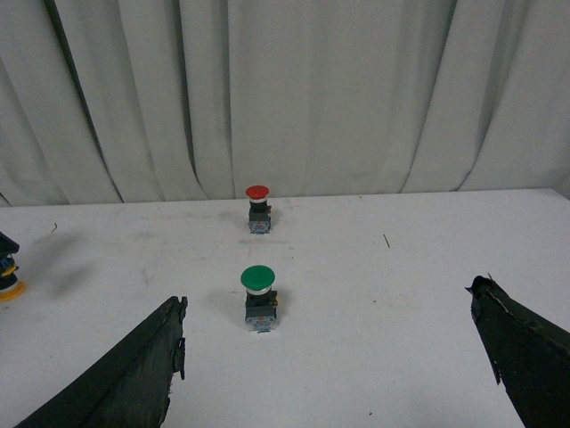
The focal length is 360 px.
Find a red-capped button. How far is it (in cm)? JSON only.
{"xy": [256, 192], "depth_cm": 58.6}
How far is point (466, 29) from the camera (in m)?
0.528
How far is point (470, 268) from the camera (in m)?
0.522
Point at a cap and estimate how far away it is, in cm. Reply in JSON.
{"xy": [258, 278], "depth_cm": 40.2}
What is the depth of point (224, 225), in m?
0.641
